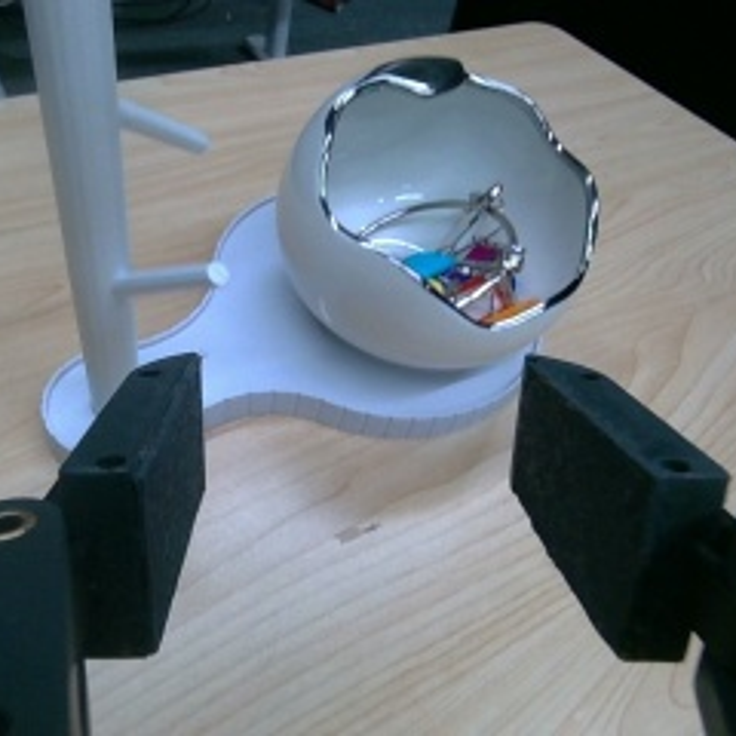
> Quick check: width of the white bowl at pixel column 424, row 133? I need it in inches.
Around 5.0 in, I'd say.
